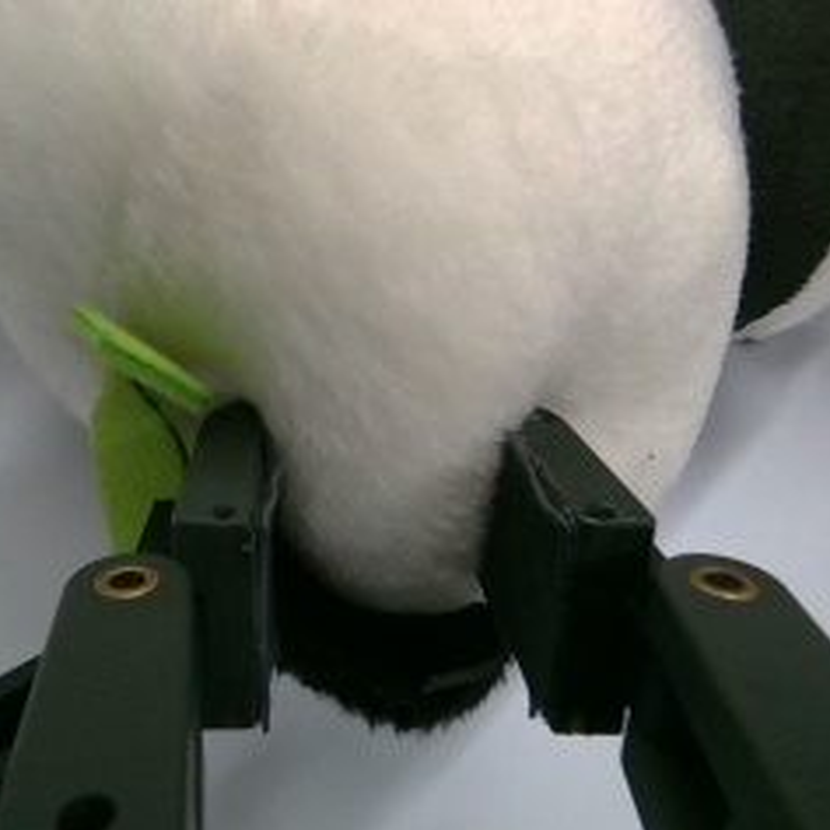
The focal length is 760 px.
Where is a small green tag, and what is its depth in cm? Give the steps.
Position in the image: (124, 351)
Opposite edges: (70, 315), (206, 408)
Apparent span = sqrt((206 - 70)^2 + (408 - 315)^2) = 165 px
Physical span: about 2.1 cm
Depth = focal length * physical span / apparent span = 760 * 2.1 / 165 = 9.7 cm
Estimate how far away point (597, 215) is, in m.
0.101
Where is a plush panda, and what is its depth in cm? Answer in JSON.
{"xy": [439, 215], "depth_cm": 9.3}
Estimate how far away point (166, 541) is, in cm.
8.6
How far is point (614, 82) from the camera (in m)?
0.098
